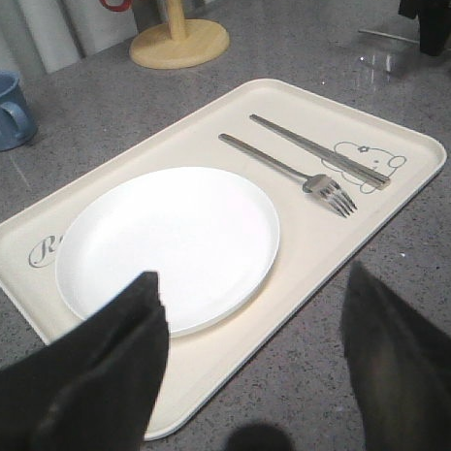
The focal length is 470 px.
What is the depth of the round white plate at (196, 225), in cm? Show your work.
True size ≈ 18.1 cm
Opposite edges: (69, 228), (270, 267)
Apparent size = √((270 - 69)² + (267 - 228)²) = 205 px
Depth = focal length · true size / apparent size = 470 · 18.1 / 205 = 41.5 cm
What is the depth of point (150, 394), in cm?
10.2
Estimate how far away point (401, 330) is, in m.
0.088
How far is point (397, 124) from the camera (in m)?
0.510
